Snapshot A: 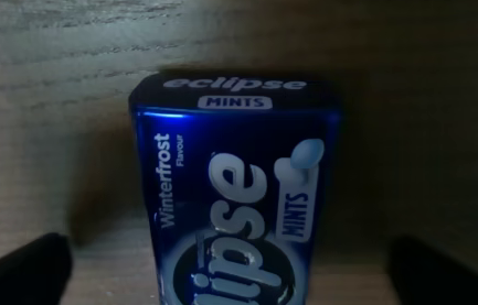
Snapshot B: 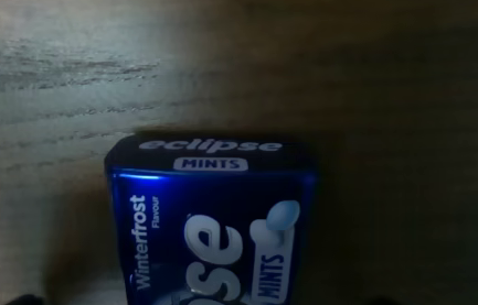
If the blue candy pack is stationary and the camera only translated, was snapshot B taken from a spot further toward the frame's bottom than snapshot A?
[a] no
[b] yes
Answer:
a
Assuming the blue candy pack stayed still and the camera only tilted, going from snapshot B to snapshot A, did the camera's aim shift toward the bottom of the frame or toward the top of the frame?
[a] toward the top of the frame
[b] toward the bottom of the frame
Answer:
b
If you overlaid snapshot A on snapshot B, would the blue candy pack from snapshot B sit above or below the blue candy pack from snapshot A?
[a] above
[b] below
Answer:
b
